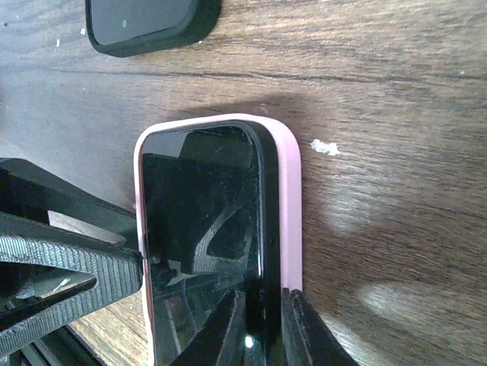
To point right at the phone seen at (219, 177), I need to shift 1.4 cm left and 3.5 cm up.
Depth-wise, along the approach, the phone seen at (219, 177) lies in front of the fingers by 1.8 cm.
